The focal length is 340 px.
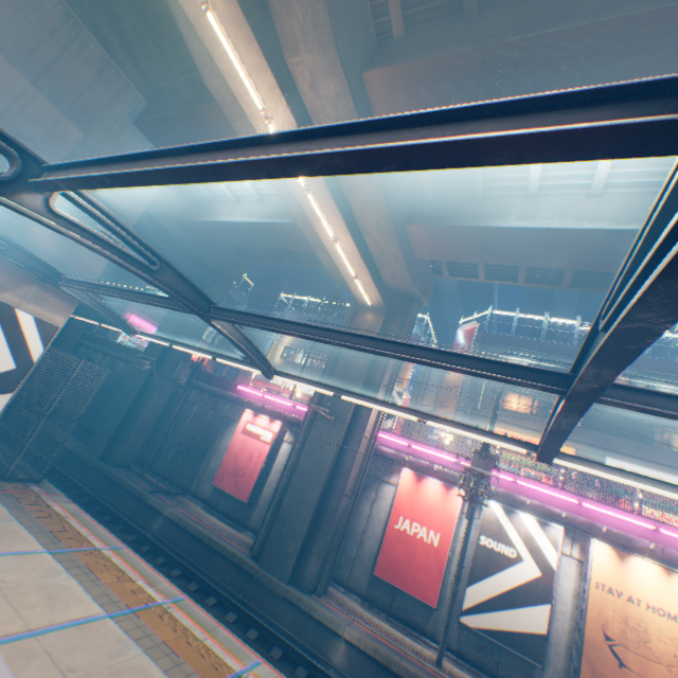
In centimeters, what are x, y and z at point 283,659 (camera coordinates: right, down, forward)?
(-176, 1013, 1072)

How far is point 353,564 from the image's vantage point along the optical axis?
1501cm

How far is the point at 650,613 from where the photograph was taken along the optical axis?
35.3 feet

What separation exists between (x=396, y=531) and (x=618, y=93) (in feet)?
51.7

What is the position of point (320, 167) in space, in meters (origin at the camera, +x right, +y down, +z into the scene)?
(-0.14, -1.27, 2.52)

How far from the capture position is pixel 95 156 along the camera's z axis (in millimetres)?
12695

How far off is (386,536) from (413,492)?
2161 millimetres

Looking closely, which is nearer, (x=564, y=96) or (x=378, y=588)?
(x=564, y=96)

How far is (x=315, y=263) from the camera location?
71.3ft

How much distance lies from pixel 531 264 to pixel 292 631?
15827 mm

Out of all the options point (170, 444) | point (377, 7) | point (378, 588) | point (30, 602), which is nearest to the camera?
point (30, 602)

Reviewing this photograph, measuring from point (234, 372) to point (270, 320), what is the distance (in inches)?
1951

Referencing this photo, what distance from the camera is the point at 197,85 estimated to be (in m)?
12.7

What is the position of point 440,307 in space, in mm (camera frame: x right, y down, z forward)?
(16032, -4952, 53719)

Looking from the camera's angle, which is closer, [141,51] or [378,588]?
[141,51]

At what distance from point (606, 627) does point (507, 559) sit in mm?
3094

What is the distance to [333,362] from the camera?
56.5ft

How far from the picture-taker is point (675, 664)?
33.2 ft

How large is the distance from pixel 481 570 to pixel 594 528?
174 inches

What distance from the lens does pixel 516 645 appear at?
1153 cm

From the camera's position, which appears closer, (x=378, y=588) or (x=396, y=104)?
(x=396, y=104)

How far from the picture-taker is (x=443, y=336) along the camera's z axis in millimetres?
62656

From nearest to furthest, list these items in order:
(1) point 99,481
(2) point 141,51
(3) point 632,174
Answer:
(3) point 632,174 < (2) point 141,51 < (1) point 99,481
